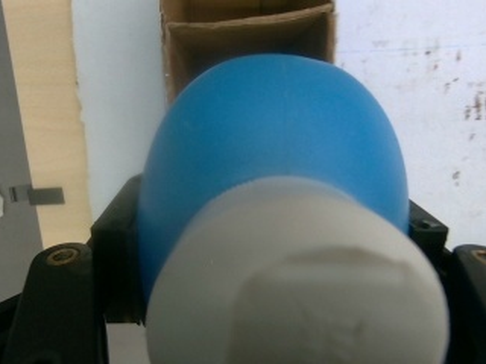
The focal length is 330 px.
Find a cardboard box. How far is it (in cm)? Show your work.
Pixel: (216, 31)
Endpoints: (163, 50), (333, 50)
Size in the image = 333 - 163 = 170 px
Actual size ≈ 9.9 cm
Depth = focal length * actual size / size in the image = 330 * 9.9 / 170 = 19.2 cm
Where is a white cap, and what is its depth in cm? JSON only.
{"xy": [296, 284], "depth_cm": 5.7}
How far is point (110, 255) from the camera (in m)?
0.090
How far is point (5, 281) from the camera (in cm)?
116.9
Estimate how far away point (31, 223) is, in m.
1.116
